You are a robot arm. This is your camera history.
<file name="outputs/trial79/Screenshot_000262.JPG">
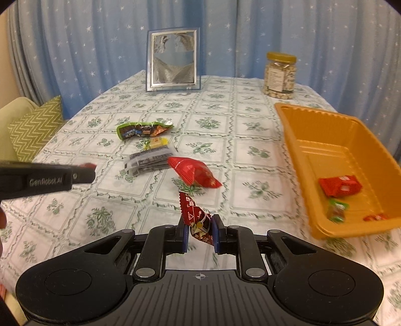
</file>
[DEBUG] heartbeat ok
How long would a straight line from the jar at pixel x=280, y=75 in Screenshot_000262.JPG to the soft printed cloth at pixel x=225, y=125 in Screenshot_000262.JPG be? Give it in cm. 26.9 cm
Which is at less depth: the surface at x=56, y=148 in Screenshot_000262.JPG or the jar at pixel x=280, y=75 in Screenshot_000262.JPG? The surface at x=56, y=148 in Screenshot_000262.JPG
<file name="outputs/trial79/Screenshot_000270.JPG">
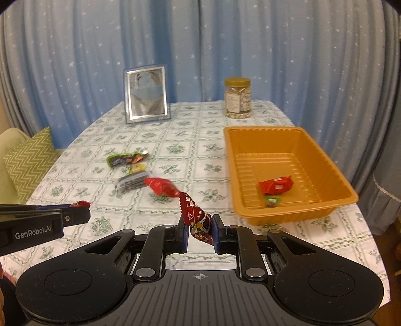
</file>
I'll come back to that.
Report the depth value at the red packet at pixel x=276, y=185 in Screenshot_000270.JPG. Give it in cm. 32.9 cm
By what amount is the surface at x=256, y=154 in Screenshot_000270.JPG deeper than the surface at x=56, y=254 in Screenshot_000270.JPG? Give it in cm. 20.8 cm
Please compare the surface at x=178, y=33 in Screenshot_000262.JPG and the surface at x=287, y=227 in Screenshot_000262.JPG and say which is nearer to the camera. The surface at x=287, y=227 in Screenshot_000262.JPG
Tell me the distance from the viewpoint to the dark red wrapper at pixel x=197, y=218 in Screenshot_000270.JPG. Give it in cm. 12.4 cm
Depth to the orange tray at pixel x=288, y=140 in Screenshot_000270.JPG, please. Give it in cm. 44.0 cm
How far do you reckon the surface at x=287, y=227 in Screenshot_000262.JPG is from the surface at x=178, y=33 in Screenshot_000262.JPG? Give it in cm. 59.2 cm
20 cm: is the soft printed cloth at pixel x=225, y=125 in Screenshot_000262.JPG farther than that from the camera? Yep
